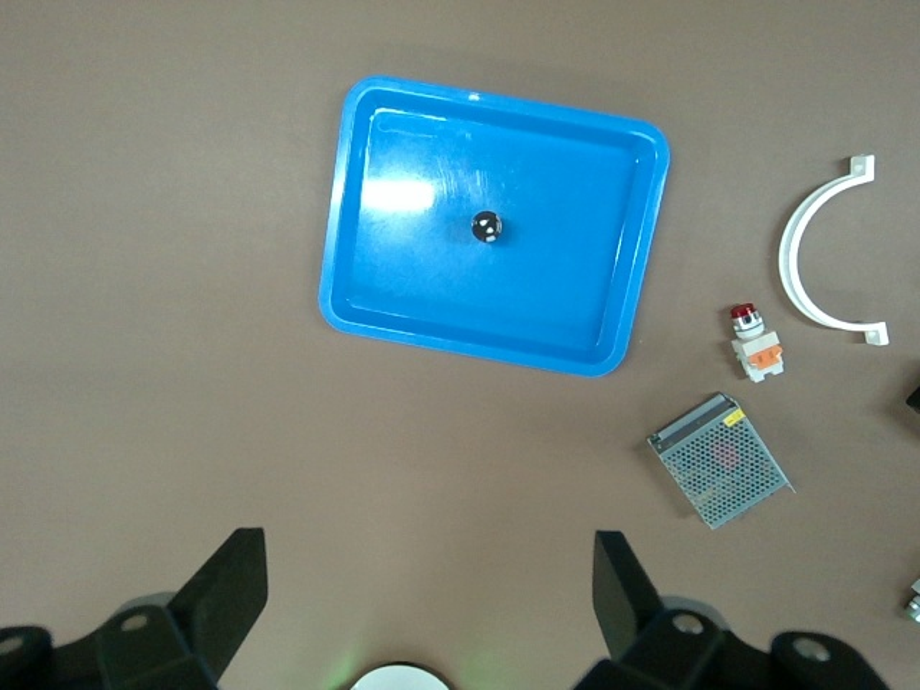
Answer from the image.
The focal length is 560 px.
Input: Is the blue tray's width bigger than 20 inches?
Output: no
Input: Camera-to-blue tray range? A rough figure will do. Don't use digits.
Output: twenty-four inches
